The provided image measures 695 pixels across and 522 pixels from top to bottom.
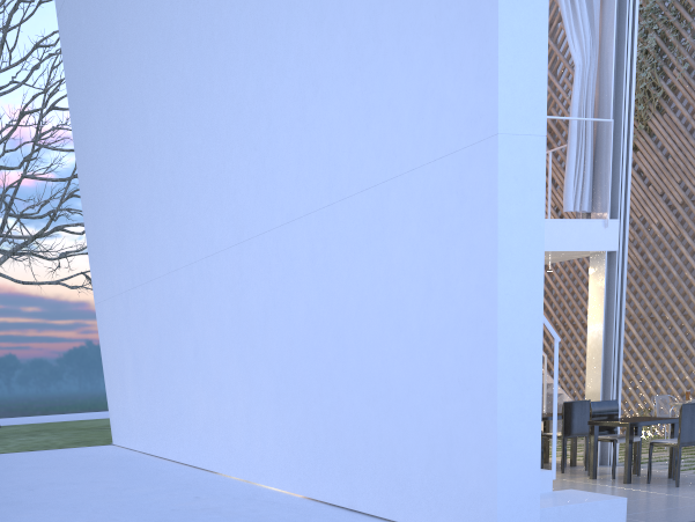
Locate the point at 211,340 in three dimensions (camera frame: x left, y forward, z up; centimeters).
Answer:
(92, 684, -49)

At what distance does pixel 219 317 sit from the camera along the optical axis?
6647mm

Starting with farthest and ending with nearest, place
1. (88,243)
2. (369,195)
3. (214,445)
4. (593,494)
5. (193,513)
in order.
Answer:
(88,243) > (214,445) > (193,513) > (369,195) > (593,494)

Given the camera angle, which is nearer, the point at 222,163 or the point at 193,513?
the point at 193,513

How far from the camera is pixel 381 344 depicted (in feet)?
14.6

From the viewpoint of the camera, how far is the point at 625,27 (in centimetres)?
628

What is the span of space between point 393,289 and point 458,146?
0.69 m

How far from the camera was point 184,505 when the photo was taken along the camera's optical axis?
532 cm

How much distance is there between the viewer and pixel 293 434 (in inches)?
216

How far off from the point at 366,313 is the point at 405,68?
0.93m

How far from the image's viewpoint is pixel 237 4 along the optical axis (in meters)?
6.03

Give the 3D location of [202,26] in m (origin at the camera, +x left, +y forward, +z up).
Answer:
(0.83, 6.60, 1.22)

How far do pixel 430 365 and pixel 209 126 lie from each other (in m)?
3.00

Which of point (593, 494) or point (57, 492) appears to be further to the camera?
point (57, 492)

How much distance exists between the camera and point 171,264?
7.64 meters

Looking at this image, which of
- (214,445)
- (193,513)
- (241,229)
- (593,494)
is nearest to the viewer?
(593,494)

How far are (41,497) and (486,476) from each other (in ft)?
11.6

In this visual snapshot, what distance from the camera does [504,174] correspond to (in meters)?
3.66

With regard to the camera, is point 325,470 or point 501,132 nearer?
point 501,132

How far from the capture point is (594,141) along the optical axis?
20.7 ft

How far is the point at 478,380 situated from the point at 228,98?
3036mm

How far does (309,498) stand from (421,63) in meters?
2.26

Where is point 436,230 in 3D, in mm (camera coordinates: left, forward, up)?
(-337, 4028, 102)
